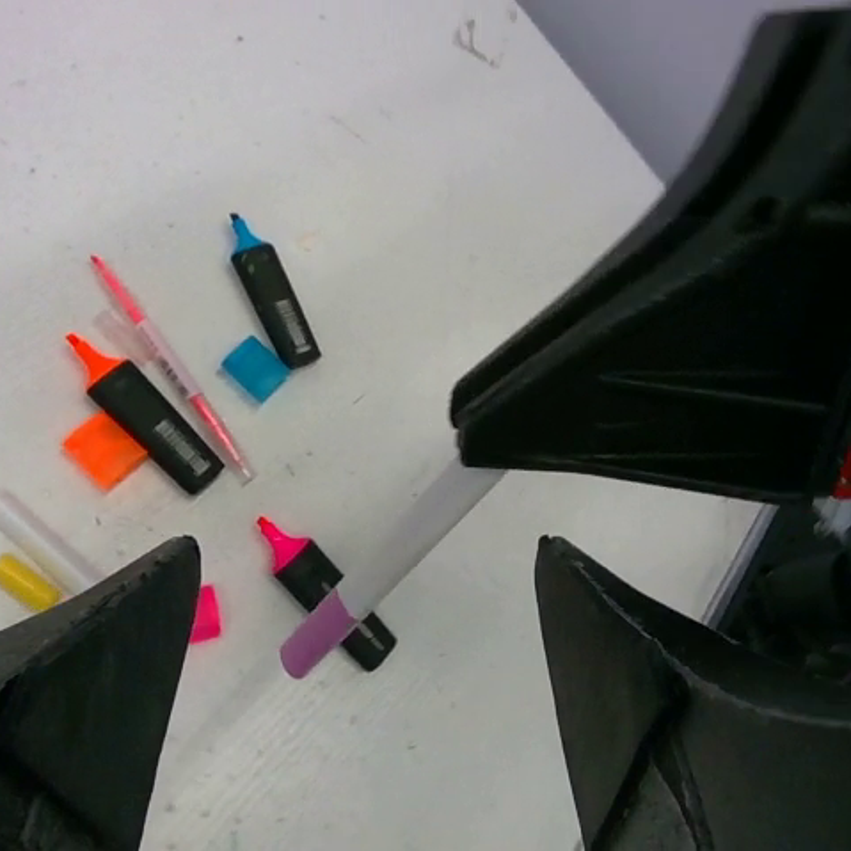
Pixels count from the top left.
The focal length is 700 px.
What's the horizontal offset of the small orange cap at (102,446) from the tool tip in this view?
Left by 14.1 centimeters

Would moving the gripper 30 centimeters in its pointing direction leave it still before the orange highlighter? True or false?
False

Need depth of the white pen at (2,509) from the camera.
30.7 centimeters

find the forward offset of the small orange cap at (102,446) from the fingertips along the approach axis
13.6 centimeters

